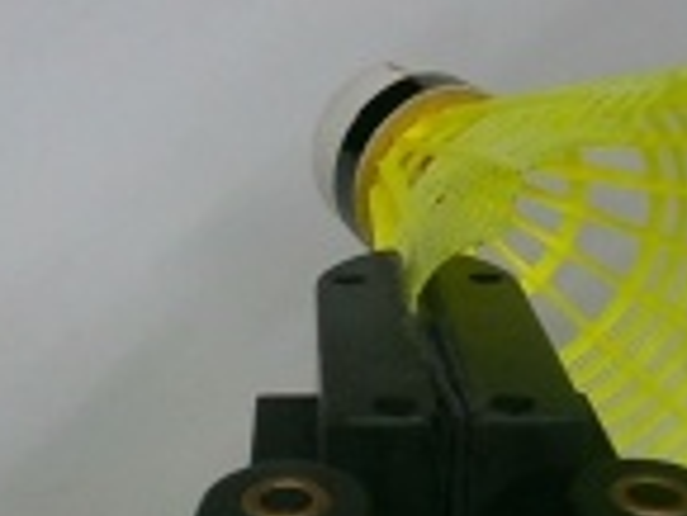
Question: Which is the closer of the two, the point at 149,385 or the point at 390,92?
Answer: point at 390,92

